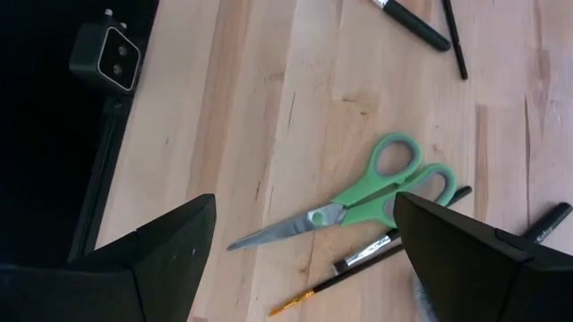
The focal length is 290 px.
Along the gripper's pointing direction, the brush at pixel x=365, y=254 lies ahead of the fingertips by 0.097m.
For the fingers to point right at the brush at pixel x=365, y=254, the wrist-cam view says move down.
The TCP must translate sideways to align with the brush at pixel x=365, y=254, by 0.054m to the right.
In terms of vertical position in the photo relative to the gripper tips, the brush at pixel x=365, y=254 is further down.
